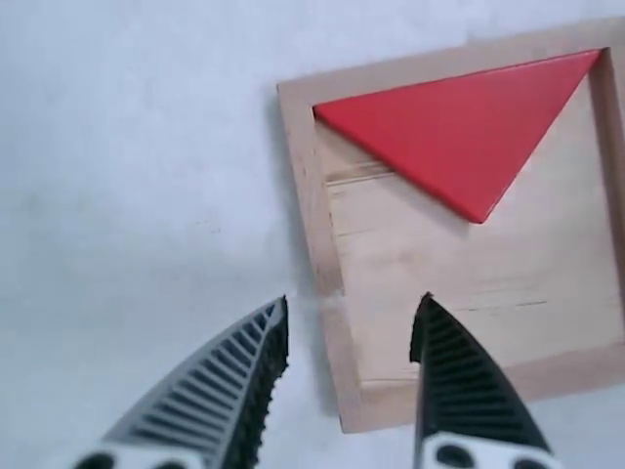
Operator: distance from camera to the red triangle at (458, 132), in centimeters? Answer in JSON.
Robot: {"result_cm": 14.6}
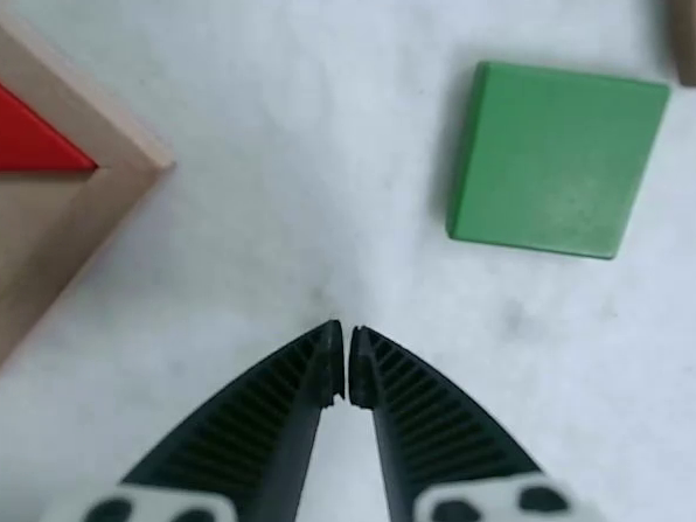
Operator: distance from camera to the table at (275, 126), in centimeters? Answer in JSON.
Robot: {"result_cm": 11.1}
